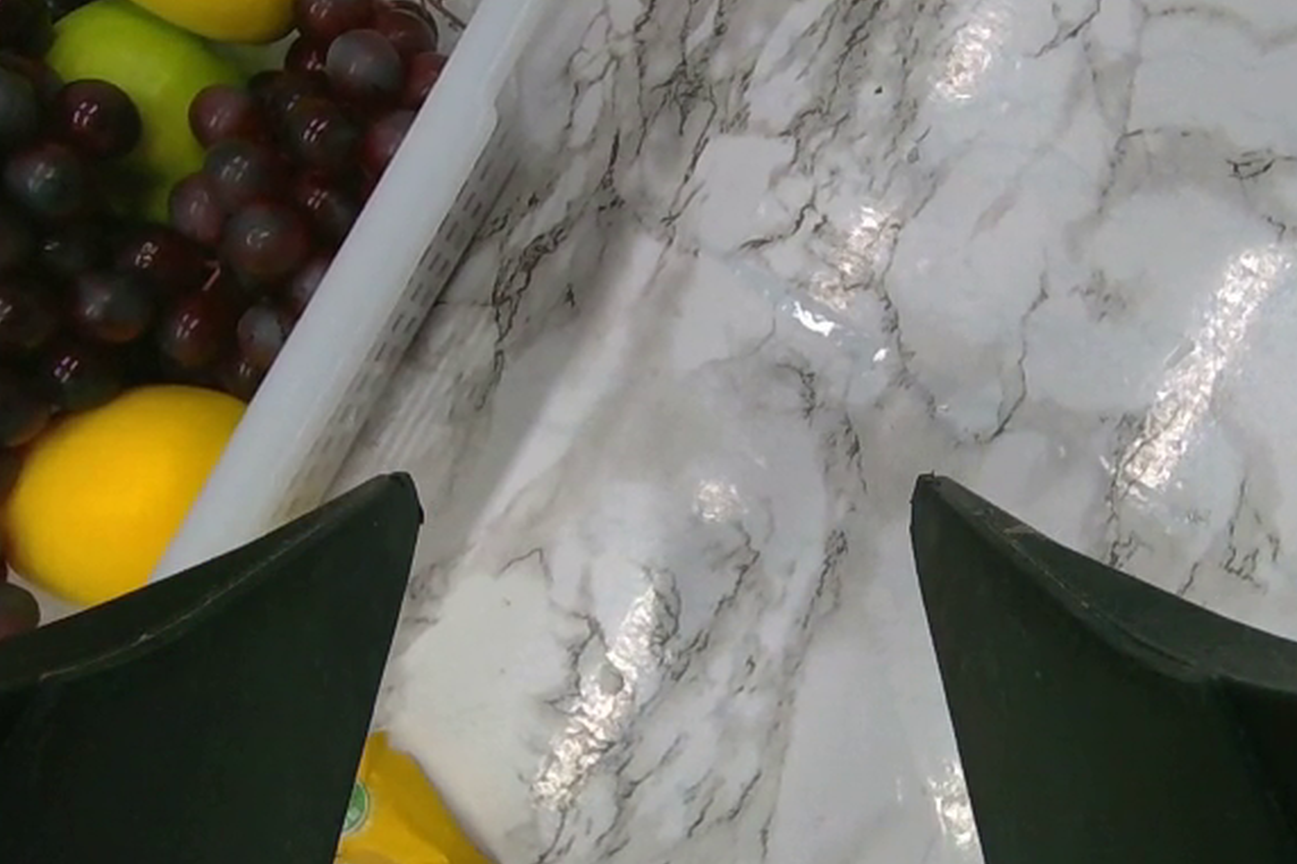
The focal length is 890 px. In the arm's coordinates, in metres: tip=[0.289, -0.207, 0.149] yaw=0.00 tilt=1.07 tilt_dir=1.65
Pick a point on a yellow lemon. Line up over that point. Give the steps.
Yellow lemon: at (109, 486)
Where the gripper would land: (743, 522)
Gap right in the picture ≈ -0.159 m
Gap up in the picture ≈ 0.008 m
Picture right, in the arm's axes = (cos(yaw), sin(yaw)) = (cos(0.00), sin(0.00)) = (1.000, 0.000)
Picture up, in the arm's axes = (-sin(yaw), cos(yaw)) = (0.000, 1.000)
Move = gap right × picture right + gap up × picture up = -0.159 × (1.000, 0.000) + 0.008 × (0.000, 1.000) = (-0.159, 0.008) m
Target = tip + move = (0.289, -0.207) + (-0.159, 0.008) = (0.130, -0.199) m
Distance to move = √((-0.159)² + 0.008²) = 0.159 m
Lined up before moving (within 0.02 m)? 0.159 ≥ 0.02, so no
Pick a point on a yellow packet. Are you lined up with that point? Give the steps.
Yellow packet: at (407, 862)
Where the gripper would land: (743, 522)
Gap right in the picture ≈ -0.098 m
Gap up in the picture ≈ -0.099 m
Picture right, in the arm's axes = (cos(yaw), sin(yaw)) = (cos(0.00), sin(0.00)) = (1.000, 0.000)
Picture up, in the arm's axes = (-sin(yaw), cos(yaw)) = (0.000, 1.000)
Move = gap right × picture right + gap up × picture up = -0.098 × (1.000, 0.000) + (-0.099) × (0.000, 1.000) = (-0.098, -0.099) m
Target = tip + move = (0.289, -0.207) + (-0.098, -0.099) = (0.191, -0.306) m
Distance to move = √((-0.098)² + (-0.099)²) = 0.139 m
Lined up (within 0.02 m)? 0.139 ≥ 0.02, so no
